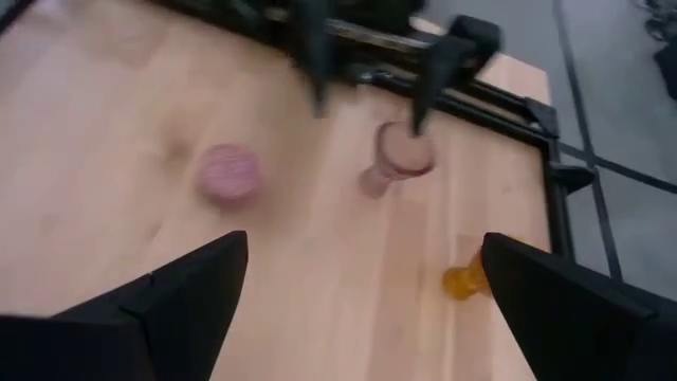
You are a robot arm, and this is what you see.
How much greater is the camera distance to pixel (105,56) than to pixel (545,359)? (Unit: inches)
12.5 inches

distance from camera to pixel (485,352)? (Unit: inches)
14.9 inches

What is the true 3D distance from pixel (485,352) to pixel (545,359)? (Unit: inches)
13.8 inches

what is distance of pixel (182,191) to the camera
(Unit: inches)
14.1 inches

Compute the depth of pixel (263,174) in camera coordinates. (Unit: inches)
15.4 inches

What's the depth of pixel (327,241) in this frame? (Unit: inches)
15.0 inches

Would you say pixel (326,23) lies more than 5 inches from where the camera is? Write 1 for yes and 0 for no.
1

